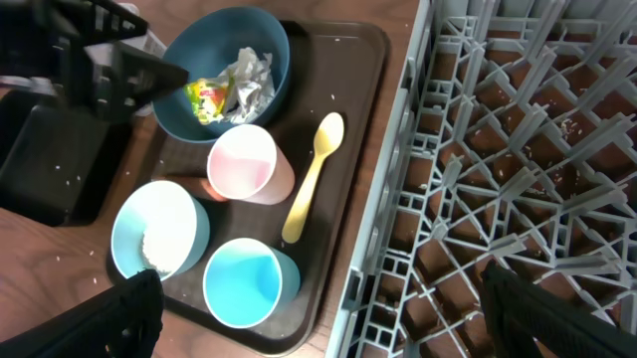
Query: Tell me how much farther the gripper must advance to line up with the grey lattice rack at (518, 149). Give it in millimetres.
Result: 226 millimetres.
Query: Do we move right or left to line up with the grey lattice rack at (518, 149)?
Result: Right.
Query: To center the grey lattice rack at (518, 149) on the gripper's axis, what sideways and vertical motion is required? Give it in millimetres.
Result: 196 millimetres right / 34 millimetres down.
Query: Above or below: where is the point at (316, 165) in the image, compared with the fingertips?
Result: Above.
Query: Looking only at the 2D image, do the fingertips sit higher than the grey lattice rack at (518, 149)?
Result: No.
